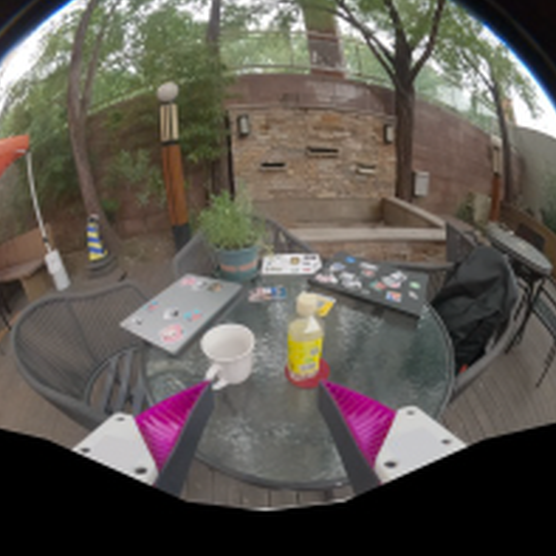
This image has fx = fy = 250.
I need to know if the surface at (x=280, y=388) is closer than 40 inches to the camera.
Yes

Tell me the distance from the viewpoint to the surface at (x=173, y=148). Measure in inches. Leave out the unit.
82.0

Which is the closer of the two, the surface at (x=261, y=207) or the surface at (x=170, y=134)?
surface at (x=170, y=134)

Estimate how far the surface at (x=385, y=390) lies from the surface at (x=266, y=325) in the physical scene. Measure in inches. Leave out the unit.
12.5

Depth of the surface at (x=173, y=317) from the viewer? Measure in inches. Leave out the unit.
23.0

